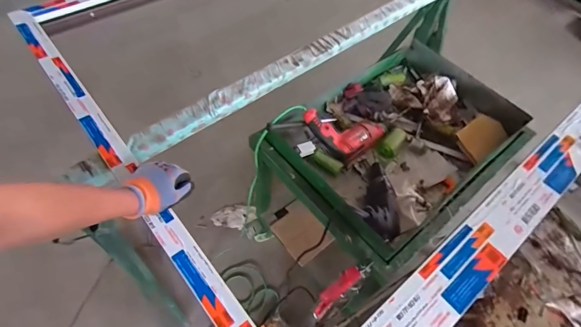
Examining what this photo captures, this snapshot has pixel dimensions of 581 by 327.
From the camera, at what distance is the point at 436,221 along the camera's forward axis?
3.000 ft

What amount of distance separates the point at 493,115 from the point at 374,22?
494mm

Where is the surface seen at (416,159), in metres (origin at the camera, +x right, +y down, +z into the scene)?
(0.375, -0.012, 1.061)

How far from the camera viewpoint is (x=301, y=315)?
141.0 cm

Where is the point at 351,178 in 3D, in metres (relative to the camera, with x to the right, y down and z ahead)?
(0.176, 0.043, 1.020)

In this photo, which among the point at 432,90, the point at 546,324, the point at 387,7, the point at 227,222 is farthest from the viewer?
the point at 227,222

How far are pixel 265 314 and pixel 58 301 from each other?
28.10 inches

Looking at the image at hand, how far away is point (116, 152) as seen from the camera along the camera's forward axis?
2.376ft

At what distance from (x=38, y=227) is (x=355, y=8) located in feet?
6.147

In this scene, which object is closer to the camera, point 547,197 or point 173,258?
point 173,258

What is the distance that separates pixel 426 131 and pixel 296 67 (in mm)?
472

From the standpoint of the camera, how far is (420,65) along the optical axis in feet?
4.244

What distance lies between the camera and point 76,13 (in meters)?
1.019

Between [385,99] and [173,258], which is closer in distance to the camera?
[173,258]

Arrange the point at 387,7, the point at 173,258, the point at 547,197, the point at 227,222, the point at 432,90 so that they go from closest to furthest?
the point at 173,258 → the point at 547,197 → the point at 432,90 → the point at 387,7 → the point at 227,222

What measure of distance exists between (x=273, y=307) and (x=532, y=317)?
87.7 cm

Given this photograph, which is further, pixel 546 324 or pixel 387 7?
pixel 387 7

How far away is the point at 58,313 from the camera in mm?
1116

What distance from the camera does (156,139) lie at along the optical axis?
81.5 centimetres

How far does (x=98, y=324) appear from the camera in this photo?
115.7cm

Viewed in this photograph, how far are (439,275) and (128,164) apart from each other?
62.6 cm

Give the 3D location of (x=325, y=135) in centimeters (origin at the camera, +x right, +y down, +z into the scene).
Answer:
(10.0, -7.9, 100.3)

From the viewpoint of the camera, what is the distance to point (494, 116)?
114.9 cm
